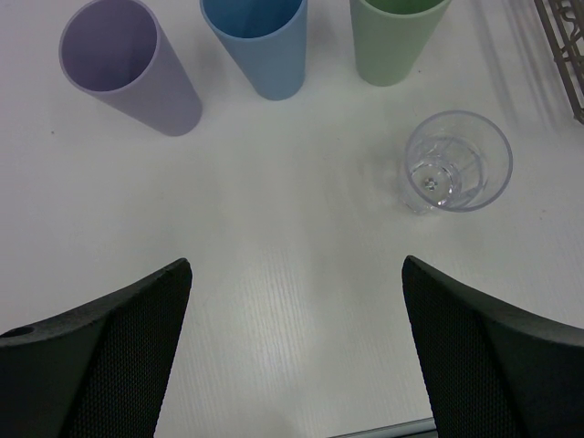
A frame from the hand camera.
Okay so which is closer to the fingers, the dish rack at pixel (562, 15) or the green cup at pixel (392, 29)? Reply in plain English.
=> My pick is the green cup.
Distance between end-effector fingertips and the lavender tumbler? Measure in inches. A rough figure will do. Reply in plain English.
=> Around 12 inches, I'd say.
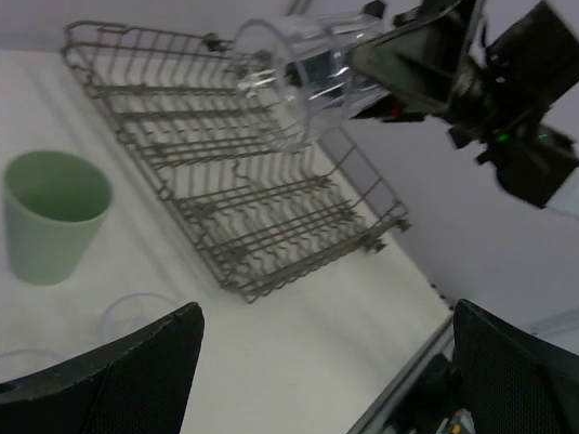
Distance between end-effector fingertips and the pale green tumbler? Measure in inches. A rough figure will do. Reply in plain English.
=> Around 15 inches, I'd say.
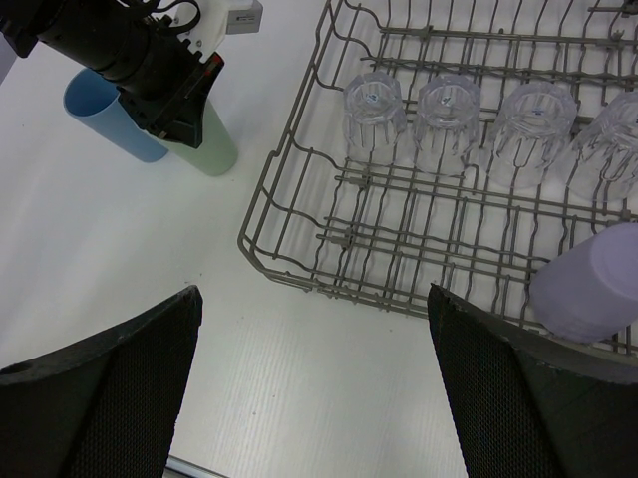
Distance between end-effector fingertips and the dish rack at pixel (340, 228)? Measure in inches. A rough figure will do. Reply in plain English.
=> Around 13 inches, I'd say.
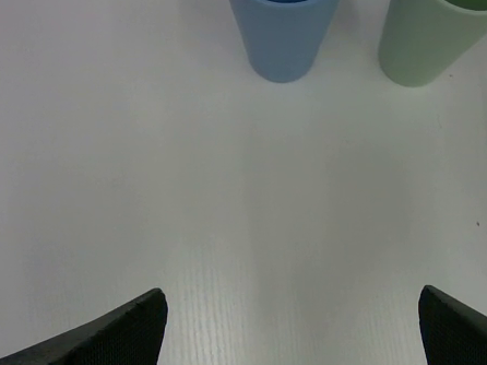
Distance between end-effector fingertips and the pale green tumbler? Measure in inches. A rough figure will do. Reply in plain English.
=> Around 9 inches, I'd say.
